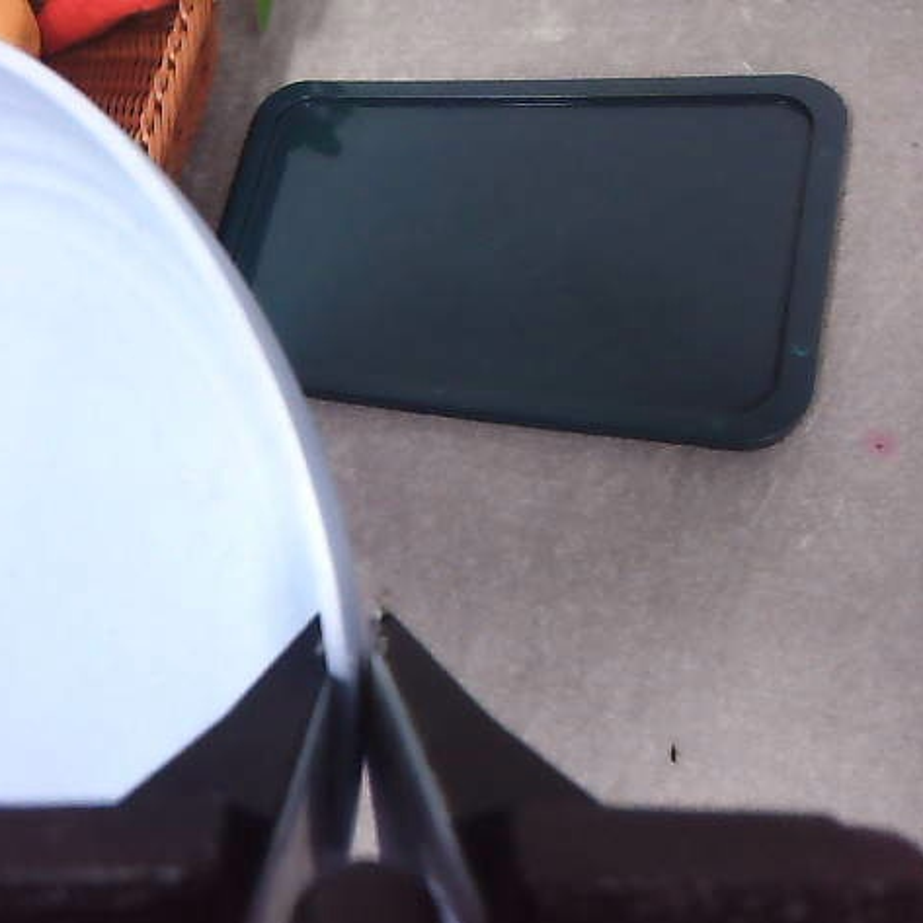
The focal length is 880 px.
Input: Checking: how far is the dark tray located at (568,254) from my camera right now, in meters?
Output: 0.376 meters
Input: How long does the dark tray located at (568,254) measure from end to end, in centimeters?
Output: 26.9 centimeters
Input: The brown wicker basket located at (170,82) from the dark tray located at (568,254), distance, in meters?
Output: 0.193 meters
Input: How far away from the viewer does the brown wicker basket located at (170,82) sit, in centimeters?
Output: 39.7 centimeters
